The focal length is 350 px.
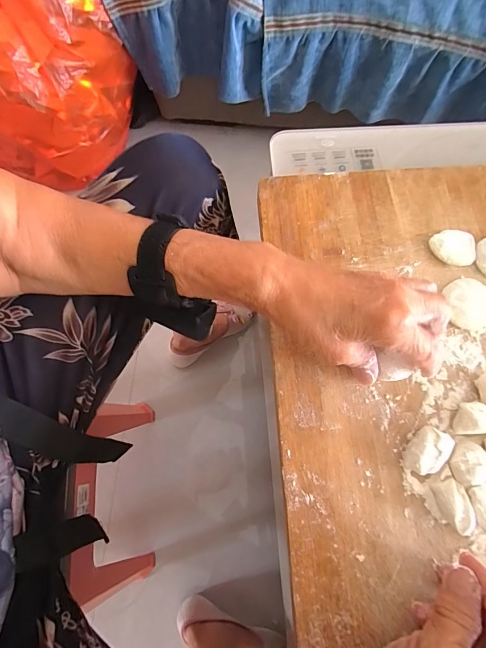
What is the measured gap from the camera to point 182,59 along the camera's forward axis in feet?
2.43

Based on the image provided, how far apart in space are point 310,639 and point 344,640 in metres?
0.02

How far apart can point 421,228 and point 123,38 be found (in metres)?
0.71

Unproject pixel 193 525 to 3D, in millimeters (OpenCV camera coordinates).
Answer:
(-97, 398, 657)

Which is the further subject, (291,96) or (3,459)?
(291,96)

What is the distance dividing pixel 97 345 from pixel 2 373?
89mm

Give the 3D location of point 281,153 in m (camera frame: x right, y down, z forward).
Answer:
(0.041, -0.182, 0.387)

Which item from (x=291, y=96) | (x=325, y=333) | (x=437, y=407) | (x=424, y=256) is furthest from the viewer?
(x=291, y=96)

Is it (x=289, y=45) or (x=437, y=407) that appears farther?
(x=289, y=45)

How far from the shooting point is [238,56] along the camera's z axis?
67.5cm

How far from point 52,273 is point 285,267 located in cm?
17.6

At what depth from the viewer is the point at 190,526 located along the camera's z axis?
65.5 centimetres

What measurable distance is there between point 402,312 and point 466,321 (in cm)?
12.6

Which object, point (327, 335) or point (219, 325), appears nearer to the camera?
point (327, 335)

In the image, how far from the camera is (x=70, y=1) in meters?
0.62

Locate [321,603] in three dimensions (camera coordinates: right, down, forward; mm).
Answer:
(53, 191, 227)

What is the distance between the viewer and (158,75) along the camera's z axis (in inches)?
29.27

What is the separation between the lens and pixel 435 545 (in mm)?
240

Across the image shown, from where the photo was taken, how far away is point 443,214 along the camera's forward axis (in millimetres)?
336

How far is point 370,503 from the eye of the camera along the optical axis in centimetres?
24.9

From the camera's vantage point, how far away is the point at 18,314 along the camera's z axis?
313 mm

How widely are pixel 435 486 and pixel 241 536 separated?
515 millimetres

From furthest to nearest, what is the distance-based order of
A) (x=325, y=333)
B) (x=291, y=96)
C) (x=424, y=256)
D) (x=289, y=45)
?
(x=291, y=96), (x=289, y=45), (x=424, y=256), (x=325, y=333)
